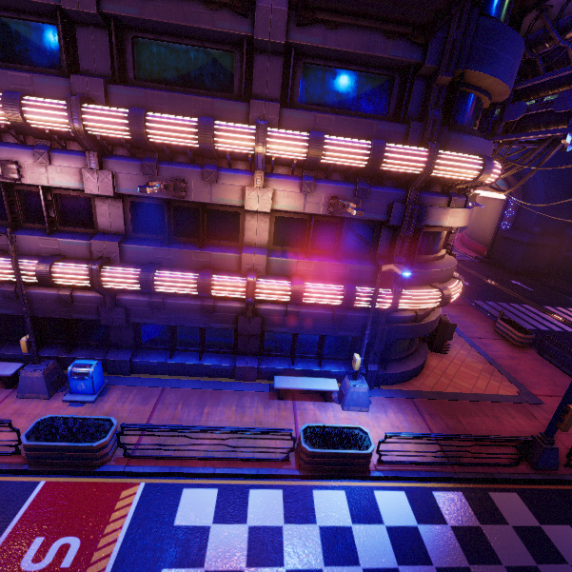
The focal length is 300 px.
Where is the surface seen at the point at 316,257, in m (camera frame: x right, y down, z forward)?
(1.13, -1.07, 11.23)

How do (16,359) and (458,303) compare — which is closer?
(16,359)

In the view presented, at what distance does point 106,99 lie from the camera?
8849 millimetres

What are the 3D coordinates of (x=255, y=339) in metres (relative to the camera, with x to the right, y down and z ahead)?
(-1.24, 2.18, 12.58)

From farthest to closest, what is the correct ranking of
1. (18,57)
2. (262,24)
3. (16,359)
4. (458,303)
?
(458,303)
(16,359)
(18,57)
(262,24)

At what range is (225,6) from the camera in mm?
8196

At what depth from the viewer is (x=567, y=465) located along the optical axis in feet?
33.3

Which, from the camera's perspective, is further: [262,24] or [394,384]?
[394,384]

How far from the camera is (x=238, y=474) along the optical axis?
29.4 feet

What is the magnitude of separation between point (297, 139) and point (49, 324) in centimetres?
1178

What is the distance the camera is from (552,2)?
10.9 meters

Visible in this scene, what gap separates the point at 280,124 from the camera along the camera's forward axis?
9.33 m

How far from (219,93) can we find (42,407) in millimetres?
11813

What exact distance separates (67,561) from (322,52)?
14399mm

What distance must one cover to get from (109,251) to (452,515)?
1324cm

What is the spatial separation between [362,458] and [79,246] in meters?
11.4

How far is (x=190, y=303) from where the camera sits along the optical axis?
11.4m

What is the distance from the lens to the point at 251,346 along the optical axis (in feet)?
41.7

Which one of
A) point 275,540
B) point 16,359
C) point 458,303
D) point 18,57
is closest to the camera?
point 275,540

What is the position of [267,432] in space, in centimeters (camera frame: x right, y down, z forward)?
(-52, 425, 891)

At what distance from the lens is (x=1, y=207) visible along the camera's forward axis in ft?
34.6

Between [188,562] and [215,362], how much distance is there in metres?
6.39
